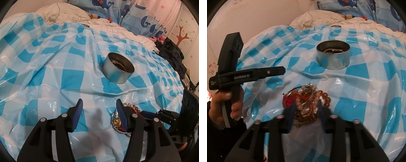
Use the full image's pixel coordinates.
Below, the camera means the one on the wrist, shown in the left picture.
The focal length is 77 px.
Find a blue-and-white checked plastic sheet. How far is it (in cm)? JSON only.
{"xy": [69, 74], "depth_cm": 18.5}
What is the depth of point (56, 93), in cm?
15.9
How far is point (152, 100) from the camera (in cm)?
22.5
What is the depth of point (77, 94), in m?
0.18
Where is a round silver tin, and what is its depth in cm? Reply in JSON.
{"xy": [118, 69], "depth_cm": 19.4}
